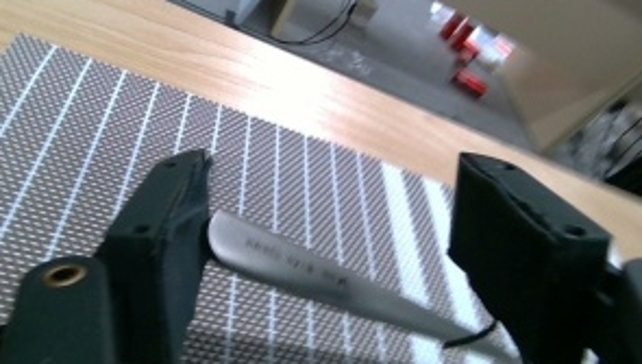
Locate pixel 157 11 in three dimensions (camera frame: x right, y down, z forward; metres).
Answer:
(-0.074, -0.077, 0.205)

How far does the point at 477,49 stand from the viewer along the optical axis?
2.194 meters

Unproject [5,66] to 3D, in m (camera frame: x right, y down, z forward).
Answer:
(-0.104, -0.038, 0.146)

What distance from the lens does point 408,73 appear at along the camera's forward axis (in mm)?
1782

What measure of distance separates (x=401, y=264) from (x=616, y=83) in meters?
1.846

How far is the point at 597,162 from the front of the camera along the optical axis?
6.483ft

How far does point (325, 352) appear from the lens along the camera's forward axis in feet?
0.467

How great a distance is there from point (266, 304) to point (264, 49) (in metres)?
0.133

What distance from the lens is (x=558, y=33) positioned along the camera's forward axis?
1.525 metres

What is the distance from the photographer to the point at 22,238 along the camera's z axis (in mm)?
118

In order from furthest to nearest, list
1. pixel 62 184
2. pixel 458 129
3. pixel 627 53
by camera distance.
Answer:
pixel 627 53
pixel 458 129
pixel 62 184

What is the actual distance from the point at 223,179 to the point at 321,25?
5.366ft

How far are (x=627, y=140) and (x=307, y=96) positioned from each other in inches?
90.74

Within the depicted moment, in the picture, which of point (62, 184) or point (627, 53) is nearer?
point (62, 184)

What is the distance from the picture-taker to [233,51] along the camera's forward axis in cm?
21.3

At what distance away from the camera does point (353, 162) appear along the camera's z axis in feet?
0.672

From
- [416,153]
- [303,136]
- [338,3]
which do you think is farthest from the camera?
[338,3]

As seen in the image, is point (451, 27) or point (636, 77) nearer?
point (636, 77)

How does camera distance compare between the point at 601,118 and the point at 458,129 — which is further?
the point at 601,118

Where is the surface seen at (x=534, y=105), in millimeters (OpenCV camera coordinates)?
(891, -322, 2023)

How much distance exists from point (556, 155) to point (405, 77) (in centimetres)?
70.4

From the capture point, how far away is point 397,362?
15.3 cm
